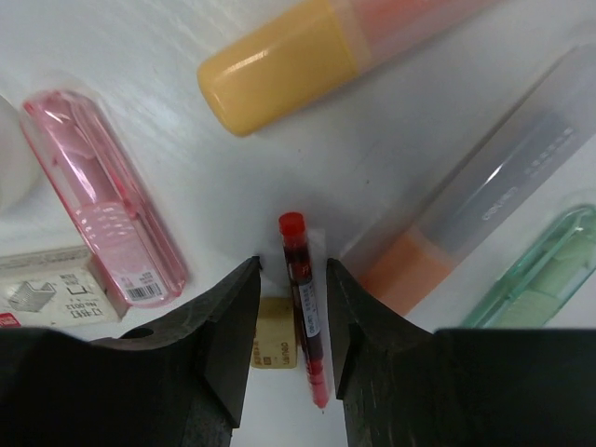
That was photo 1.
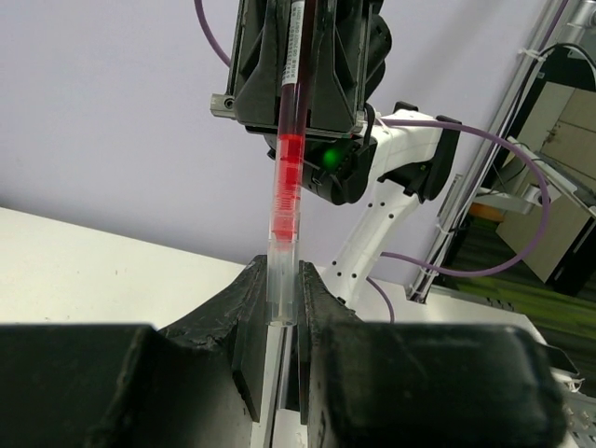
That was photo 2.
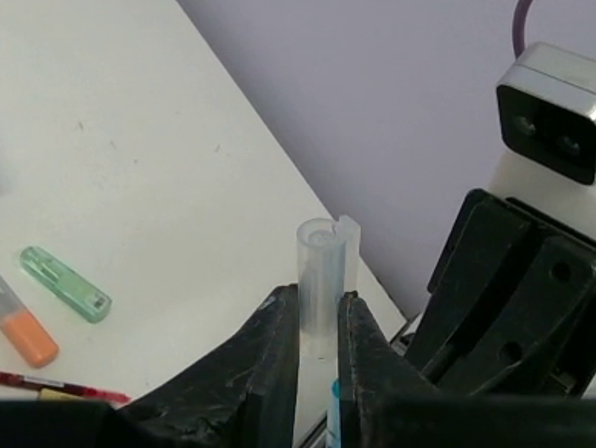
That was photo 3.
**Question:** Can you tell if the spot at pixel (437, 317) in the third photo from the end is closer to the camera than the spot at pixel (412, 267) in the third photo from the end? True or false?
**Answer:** False

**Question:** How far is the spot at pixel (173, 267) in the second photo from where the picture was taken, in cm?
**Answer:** Approx. 75.7 cm

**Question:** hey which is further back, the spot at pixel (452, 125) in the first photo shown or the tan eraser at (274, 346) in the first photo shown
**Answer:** The tan eraser at (274, 346) in the first photo shown

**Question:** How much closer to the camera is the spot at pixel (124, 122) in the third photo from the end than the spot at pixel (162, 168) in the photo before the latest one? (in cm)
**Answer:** 65.8 cm

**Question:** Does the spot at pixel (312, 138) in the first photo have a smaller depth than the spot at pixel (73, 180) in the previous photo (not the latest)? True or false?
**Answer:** True

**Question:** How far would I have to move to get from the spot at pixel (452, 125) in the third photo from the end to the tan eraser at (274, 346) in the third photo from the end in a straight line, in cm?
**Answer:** Approx. 11.3 cm

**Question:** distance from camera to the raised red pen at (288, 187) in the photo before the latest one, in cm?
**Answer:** Approx. 13.0 cm

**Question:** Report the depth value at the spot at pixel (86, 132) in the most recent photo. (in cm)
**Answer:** Approx. 64.7 cm

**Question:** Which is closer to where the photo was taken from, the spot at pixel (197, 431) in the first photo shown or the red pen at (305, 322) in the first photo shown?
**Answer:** The spot at pixel (197, 431) in the first photo shown

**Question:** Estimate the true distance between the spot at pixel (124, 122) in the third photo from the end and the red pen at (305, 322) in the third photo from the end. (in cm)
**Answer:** Approx. 10.3 cm

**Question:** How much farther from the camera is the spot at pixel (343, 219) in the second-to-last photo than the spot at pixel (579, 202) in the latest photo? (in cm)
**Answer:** 59.8 cm

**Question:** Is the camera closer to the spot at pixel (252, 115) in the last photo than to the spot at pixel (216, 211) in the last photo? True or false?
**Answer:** False

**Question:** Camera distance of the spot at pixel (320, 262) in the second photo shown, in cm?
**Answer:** Approx. 87.3 cm

